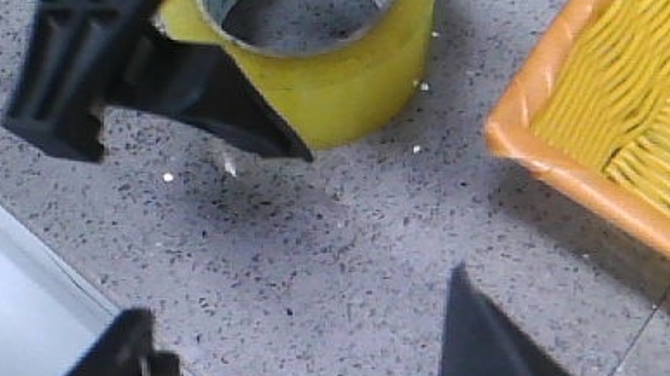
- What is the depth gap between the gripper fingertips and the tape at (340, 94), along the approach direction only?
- Still 20.3 centimetres.
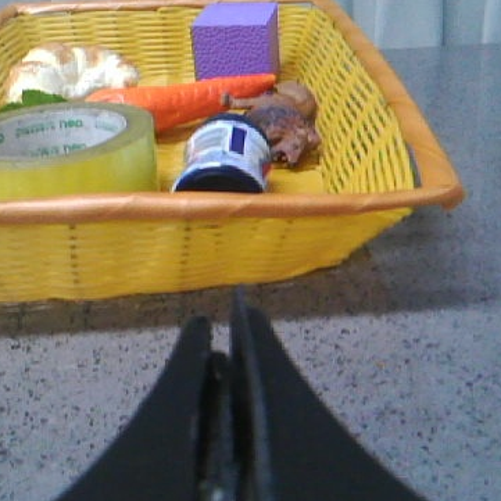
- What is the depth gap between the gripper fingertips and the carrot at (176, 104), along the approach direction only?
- Still 36.2 centimetres.
